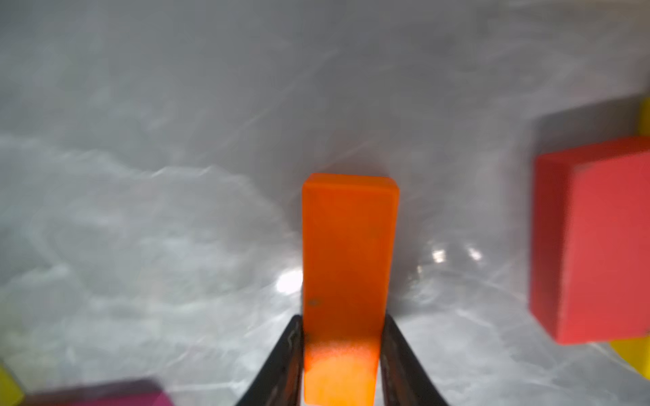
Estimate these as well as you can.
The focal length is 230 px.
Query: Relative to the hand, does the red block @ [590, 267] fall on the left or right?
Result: right
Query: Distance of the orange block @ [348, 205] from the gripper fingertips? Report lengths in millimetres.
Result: 55 mm
